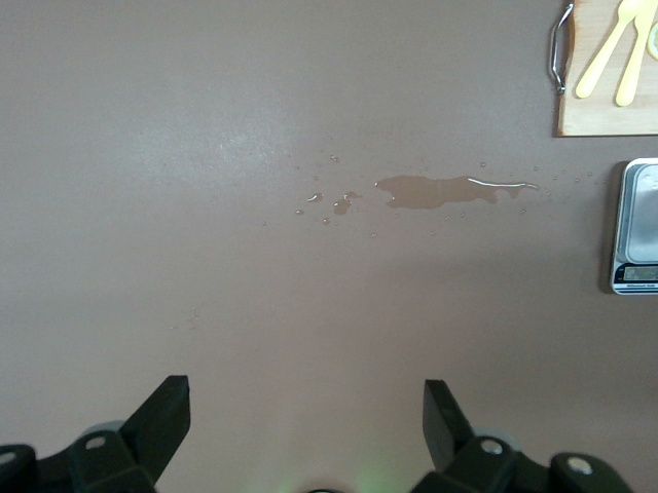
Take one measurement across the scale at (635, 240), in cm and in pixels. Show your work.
True span ≈ 20.1 cm
Edge pixels: (634, 160), (634, 294)
Span in the image = 294 - 160 = 134 px
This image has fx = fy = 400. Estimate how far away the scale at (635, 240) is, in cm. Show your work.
Distance from the camera = focal length * true span / span in the image = 400 * 20.1 / 134 = 60.0 cm
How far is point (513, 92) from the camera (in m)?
0.568
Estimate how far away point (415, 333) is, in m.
0.646
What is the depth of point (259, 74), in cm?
57.1
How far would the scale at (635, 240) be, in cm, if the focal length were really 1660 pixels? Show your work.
Distance from the camera = focal length * true span / span in the image = 1660 * 20.1 / 134 = 249.0 cm
